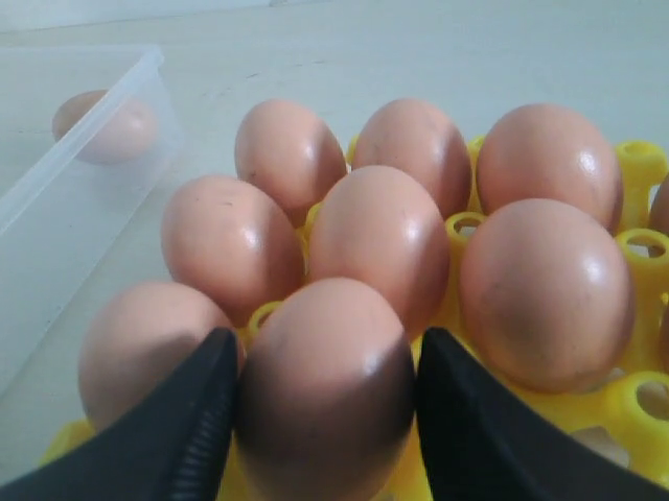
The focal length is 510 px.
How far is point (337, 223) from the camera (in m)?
0.143
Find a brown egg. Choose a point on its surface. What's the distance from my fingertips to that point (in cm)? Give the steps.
Where the fingertips would meet: pixel (330, 366), depth ≈ 12.0 cm
Brown egg: pixel (326, 404), depth ≈ 9.7 cm
Ahead = object depth − fingertip depth = 9.7 − 12.0 = -2.3 cm
Right of the fingertips ≈ -0.1 cm
Down from the fingertips ≈ 0.1 cm
Total distance = √(ahead² + right² + down²) = √((-2.3)² + (-0.1)² + 0.1²) = 2.3 cm
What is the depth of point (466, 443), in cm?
8.7
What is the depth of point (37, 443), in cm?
18.7
